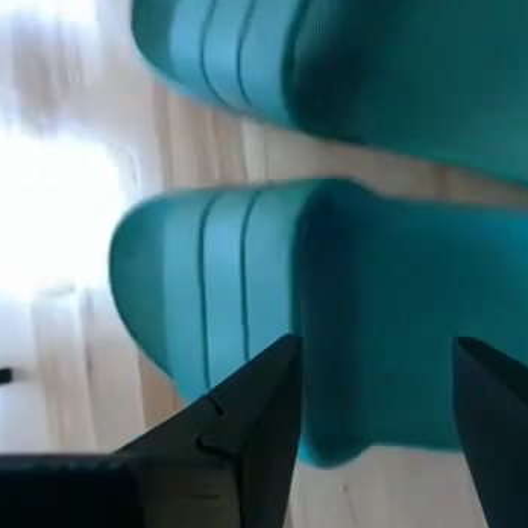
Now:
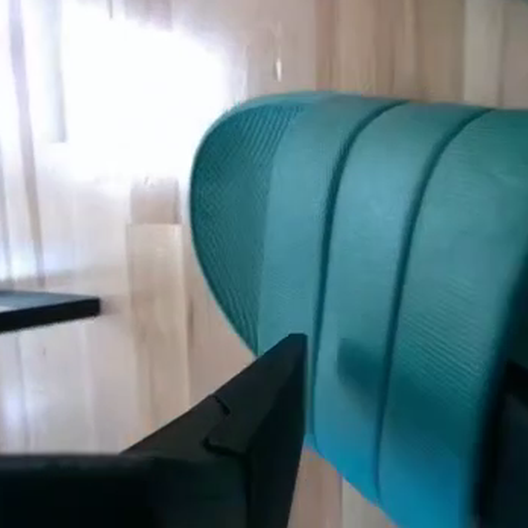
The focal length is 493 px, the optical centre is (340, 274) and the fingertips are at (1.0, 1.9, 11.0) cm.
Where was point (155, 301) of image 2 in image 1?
[59, 360]
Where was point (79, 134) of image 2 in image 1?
out of view
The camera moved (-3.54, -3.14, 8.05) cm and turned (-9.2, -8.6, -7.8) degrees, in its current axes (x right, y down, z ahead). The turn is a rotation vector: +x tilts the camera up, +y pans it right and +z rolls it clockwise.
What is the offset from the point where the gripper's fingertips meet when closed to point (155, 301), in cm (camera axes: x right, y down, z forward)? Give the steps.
Match in image 1: (59, 360)
Lens distortion: small
With the camera's turn undone = (59, 360) rotated by (9.2, 8.6, 7.8) degrees = (149, 246)
Parallax in y = 246 - 301 = -55 px
Pixels from centre = 246 - 274 = -28 px
Depth = (focal length × move down - pixels from centre × move ahead) / parallax = (493 × (-3.14) - (-28) × 8.05) / (-55) = (-1548.02 - (-225.4)) / (-55) = -1322.62 / (-55) = 24.0 cm
Right of the camera = (x - centre x) × depth / focal length = (155 - 340) × 24.0 / 493 = -9.0 cm
Down from the camera = (y - centre y) × depth / focal length = (301 - 274) × 24.0 / 493 = 1.3 cm
From the fingertips = (right, down, depth) - fingertips = (-9.0, 1.3, 24.0) - (1.0, 1.9, 11.0) = (-10.0, -0.6, 13.0) cm
Is that point where the fingertips would close? no
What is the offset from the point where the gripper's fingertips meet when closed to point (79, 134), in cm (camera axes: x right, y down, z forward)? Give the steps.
Match in image 1: out of view, so can't triangulate
Estimated depth ≈ 25.4 cm
Right of the camera ≈ -13.6 cm
Down from the camera ≈ -7.3 cm
From the fingertips = (right, down, depth) - fingertips = (-13.6, -7.3, 25.4) - (1.0, 1.9, 11.0) = (-14.6, -9.2, 14.4) cm
Is that point where the fingertips would close? no
